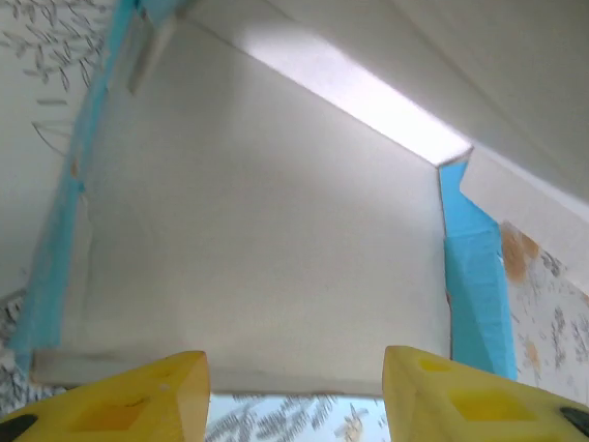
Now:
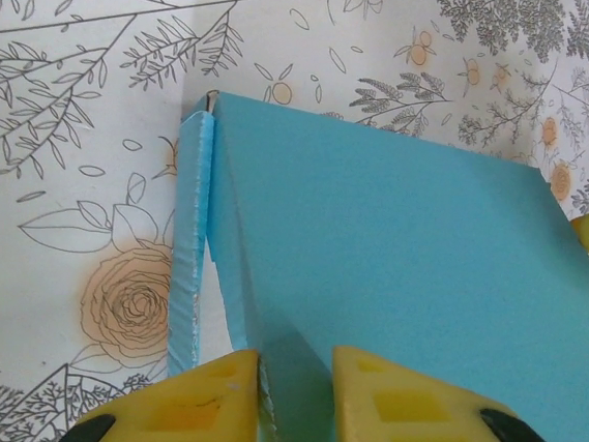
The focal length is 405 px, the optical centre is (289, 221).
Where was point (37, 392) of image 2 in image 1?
[7, 305]
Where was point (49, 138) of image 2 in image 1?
[80, 60]
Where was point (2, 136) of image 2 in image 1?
[38, 45]
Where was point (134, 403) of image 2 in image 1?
on the gripper
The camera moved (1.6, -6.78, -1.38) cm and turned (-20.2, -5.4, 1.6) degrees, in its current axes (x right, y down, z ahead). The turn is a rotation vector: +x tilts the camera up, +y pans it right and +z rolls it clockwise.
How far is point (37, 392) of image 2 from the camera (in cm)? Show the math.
Match in image 1: (7, 305)
Lens distortion: small
Without the rotation = (7, 305) rotated by (20.2, 5.4, -1.6) degrees = (64, 167)
Parallax in y = 167 - 392 = -225 px
Pixels from centre = 167 - 221 = -54 px
Depth = (focal length · move down - pixels from centre · move ahead) / parallax = (405 · (-6.78) - (-54) · (-1.38)) / (-225) = (-2745.9 - 74.52) / (-225) = -2820.42 / (-225) = 12.5 cm
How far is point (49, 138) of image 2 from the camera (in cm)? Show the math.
Match in image 1: (80, 60)
Lens distortion: small
Without the rotation = (80, 60) rotated by (20.2, 5.4, -1.6) degrees = (77, -120)
Parallax in y = -120 - 138 = -258 px
Pixels from centre = -120 - 221 = -341 px
Depth = (focal length · move down - pixels from centre · move ahead) / parallax = (405 · (-6.78) - (-341) · (-1.38)) / (-258) = (-2745.9 - 470.58) / (-258) = -3216.48 / (-258) = 12.5 cm
